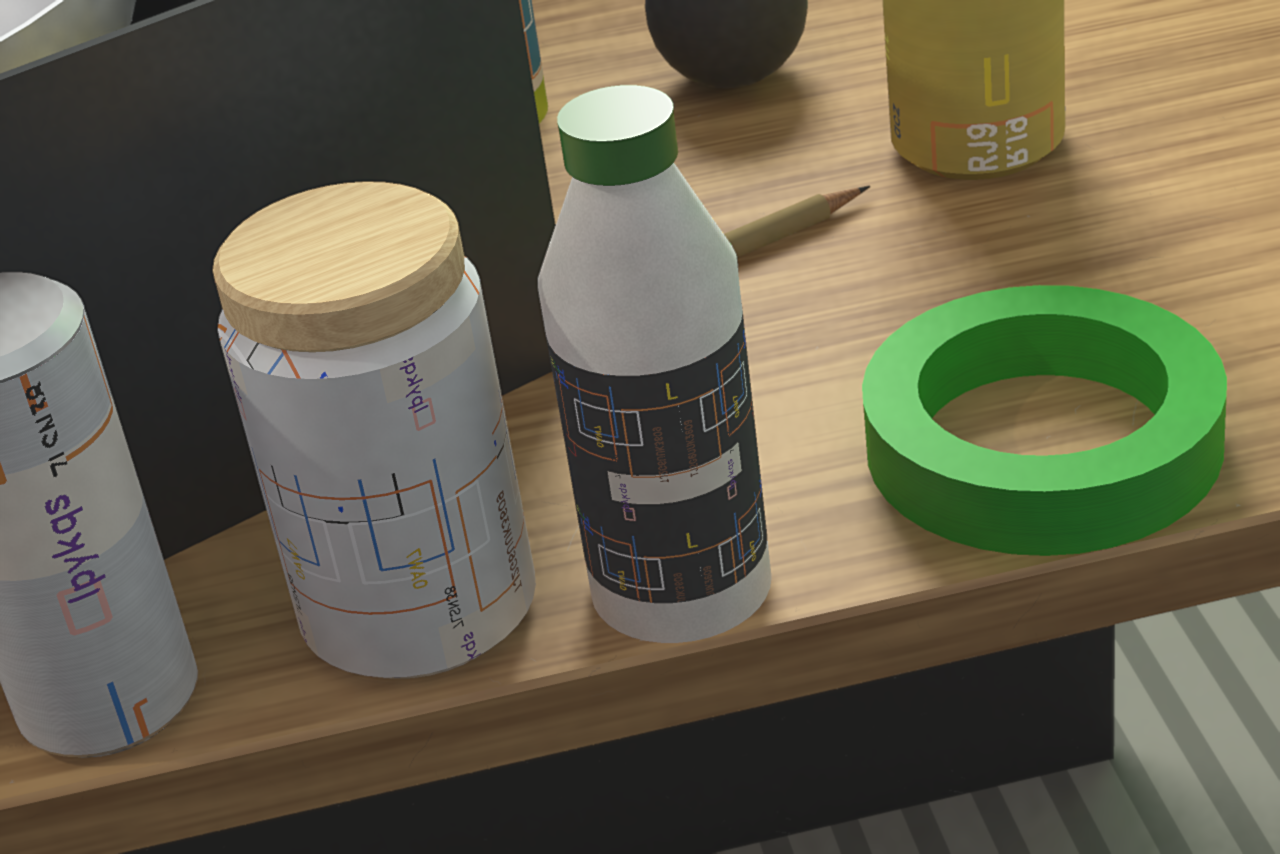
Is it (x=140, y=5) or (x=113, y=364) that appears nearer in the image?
(x=113, y=364)

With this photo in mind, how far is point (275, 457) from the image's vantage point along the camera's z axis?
23.29 inches

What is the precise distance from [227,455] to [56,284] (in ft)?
0.42

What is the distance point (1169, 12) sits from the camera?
3.022 ft

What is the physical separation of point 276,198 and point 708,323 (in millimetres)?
158

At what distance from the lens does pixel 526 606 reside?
0.64m

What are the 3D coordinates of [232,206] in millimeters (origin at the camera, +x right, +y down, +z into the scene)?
(-121, -66, 655)

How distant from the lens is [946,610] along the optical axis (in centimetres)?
64.3

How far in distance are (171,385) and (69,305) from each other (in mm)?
104

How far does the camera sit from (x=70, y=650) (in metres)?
0.60

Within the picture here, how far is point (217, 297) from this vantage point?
66.5cm

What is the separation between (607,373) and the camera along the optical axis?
1.907 ft

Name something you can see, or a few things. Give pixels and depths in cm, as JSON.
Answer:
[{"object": "bottle", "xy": [652, 379], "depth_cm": 58.0}, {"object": "can", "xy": [77, 544], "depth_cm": 58.0}]

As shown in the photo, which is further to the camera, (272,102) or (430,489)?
(272,102)

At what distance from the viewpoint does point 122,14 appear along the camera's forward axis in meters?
0.78

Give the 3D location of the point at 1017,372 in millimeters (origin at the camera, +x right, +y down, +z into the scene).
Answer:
(124, -18, 719)

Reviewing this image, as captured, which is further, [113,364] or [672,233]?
[113,364]

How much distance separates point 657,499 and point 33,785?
0.19 m
